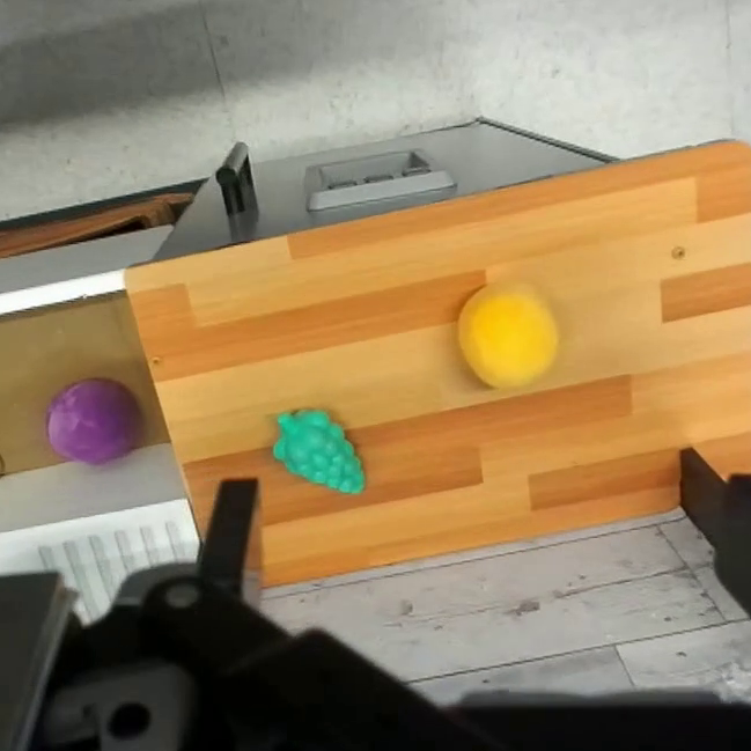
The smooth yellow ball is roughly 6 cm across.
